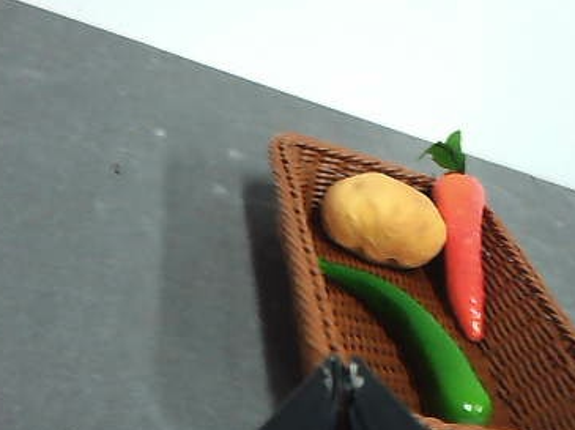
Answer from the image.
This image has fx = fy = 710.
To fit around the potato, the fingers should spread 2.4 in.
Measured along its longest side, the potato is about 3.6 in.
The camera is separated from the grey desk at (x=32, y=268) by 14.9 in.
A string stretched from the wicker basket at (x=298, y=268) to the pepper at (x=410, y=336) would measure 3.5 in.
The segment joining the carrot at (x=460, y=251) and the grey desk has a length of 11.0 in.
